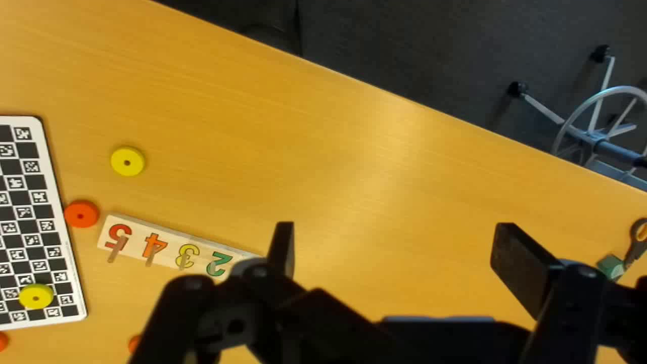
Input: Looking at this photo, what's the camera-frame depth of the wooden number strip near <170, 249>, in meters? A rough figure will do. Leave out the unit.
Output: 0.51
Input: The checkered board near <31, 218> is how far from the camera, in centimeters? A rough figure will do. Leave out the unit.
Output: 46
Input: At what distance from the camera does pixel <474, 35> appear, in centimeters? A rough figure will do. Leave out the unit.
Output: 144
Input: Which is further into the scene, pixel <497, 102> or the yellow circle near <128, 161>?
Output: pixel <497, 102>
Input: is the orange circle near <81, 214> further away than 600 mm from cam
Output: no
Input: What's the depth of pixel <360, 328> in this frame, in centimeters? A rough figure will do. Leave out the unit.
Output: 8
